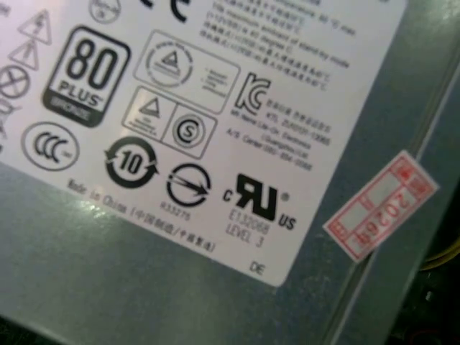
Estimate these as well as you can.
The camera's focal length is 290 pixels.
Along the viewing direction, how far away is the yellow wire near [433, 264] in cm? 11.5 centimetres
